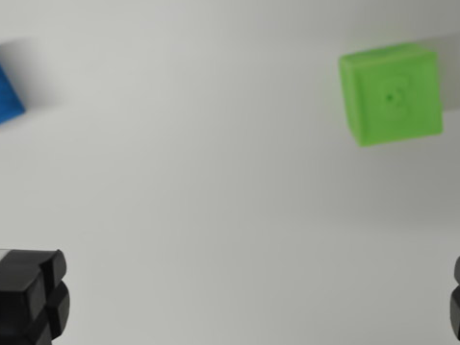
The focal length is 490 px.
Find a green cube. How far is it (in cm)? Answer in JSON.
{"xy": [390, 84], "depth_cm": 31.3}
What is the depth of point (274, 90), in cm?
36.5
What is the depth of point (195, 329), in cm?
41.7
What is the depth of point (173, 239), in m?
0.397
